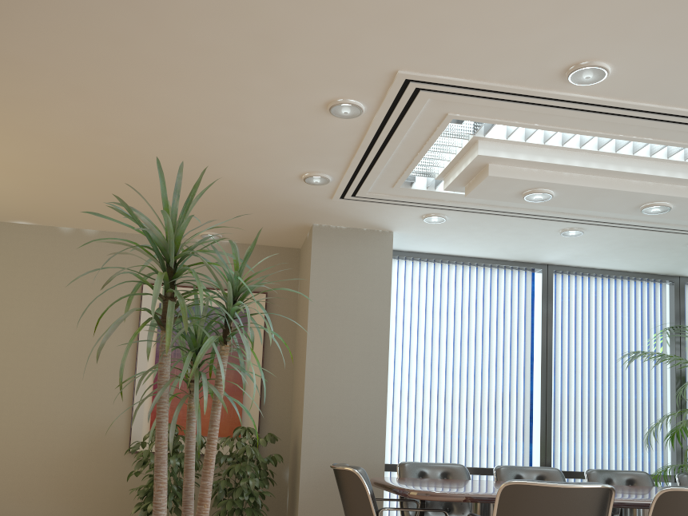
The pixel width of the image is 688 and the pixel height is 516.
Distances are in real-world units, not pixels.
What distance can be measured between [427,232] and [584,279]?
228 centimetres

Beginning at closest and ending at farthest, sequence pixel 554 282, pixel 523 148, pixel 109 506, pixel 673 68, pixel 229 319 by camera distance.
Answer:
1. pixel 229 319
2. pixel 673 68
3. pixel 523 148
4. pixel 109 506
5. pixel 554 282

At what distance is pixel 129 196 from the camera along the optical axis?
6.28 meters

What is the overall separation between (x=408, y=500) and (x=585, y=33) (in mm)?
3126

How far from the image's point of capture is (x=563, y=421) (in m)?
7.62

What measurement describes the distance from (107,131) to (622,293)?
593cm

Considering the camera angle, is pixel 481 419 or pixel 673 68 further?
pixel 481 419

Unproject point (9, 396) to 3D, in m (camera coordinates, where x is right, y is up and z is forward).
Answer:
(-3.31, -1.36, 6.80)

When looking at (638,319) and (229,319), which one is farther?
(638,319)

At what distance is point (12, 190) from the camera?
6.25 meters

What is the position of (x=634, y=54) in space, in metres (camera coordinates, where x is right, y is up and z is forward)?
(1.48, 1.02, 3.79)

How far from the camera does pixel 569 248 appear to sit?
7.25 meters

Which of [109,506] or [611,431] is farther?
[611,431]

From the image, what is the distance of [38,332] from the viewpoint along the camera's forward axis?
23.0 ft

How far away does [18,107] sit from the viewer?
4660 mm

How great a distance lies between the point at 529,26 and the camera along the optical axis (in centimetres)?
359

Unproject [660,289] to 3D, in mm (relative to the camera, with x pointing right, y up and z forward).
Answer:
(3676, -372, 8267)

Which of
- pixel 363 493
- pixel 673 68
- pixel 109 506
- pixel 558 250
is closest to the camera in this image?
pixel 673 68

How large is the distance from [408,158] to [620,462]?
4.64m

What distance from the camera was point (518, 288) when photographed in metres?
7.94

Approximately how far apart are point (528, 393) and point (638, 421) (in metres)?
1.34

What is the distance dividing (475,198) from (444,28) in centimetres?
196

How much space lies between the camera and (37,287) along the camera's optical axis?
7107mm
